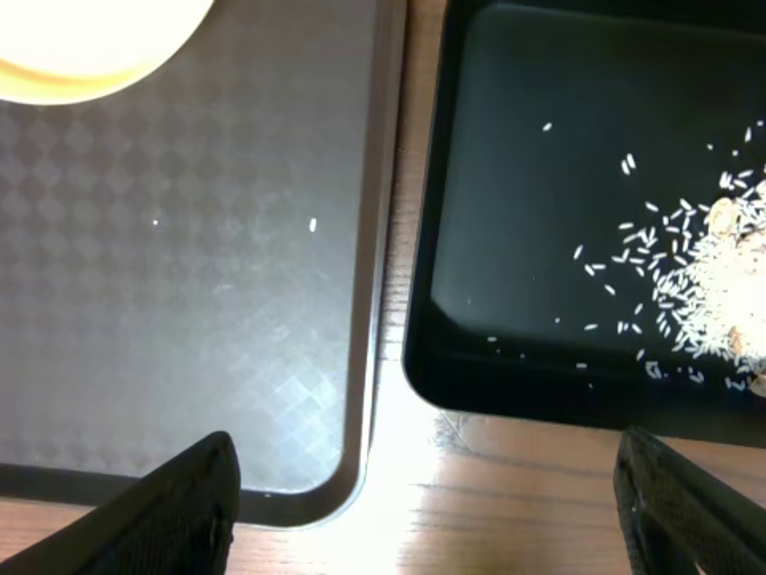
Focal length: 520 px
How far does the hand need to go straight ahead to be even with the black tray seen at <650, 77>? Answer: 0.175 m
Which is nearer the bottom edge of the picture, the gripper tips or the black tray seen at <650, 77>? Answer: The gripper tips
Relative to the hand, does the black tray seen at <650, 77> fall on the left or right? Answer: Right
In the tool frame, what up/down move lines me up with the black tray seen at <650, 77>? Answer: Up: 0.060 m
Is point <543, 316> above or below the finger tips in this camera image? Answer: Above
